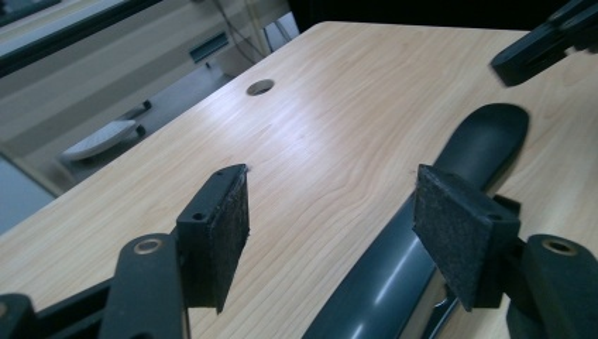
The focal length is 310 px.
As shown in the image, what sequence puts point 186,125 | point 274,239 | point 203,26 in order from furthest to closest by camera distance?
point 203,26 → point 186,125 → point 274,239

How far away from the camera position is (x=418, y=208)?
0.10 metres

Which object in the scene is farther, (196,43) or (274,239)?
(196,43)

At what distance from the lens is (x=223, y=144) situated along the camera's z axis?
0.42m

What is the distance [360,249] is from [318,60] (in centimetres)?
37.5

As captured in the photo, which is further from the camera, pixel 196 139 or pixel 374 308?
pixel 196 139

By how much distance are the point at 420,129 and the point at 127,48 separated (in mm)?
1344

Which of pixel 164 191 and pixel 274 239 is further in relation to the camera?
pixel 164 191

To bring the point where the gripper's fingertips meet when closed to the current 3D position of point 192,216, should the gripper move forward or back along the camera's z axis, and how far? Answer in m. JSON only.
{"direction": "back", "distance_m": 0.042}

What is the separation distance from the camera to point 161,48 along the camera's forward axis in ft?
4.46

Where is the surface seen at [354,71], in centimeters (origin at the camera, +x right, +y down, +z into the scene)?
(8.4, -14.8, 46.3)

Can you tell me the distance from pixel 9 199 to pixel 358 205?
1.40m

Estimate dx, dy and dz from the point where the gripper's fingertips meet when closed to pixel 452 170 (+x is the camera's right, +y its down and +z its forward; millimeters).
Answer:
(72, -7, 51)

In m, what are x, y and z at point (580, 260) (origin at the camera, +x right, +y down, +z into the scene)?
(0.054, 0.018, 0.058)

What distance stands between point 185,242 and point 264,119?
37.9 centimetres

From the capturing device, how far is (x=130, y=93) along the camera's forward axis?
4.440ft

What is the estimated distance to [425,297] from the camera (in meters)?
0.14

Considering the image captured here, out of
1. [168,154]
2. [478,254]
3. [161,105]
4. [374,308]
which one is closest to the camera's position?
[478,254]

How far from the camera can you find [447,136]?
316mm

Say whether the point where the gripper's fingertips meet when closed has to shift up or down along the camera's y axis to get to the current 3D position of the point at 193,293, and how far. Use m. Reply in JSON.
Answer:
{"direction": "down", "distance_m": 0.023}

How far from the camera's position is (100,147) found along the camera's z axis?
1.68 meters

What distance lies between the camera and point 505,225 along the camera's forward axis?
0.07 meters

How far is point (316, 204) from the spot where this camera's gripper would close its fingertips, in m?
0.19

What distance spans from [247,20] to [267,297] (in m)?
1.58

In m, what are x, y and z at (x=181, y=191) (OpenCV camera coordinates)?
(-0.144, 0.027, 0.373)

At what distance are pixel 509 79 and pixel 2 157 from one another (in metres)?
1.48

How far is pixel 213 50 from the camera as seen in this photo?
1.51m
